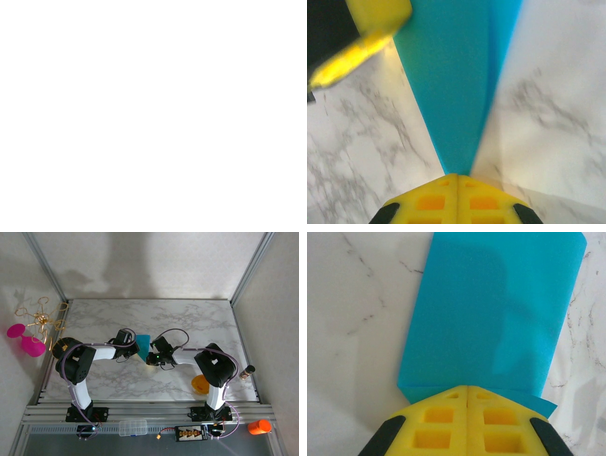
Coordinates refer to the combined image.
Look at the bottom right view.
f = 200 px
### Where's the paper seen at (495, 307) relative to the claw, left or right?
The paper seen at (495, 307) lies to the gripper's right.

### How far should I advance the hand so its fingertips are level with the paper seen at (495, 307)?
Along the gripper's pointing direction, the paper seen at (495, 307) lies ahead of the fingertips by 0.9 inches.

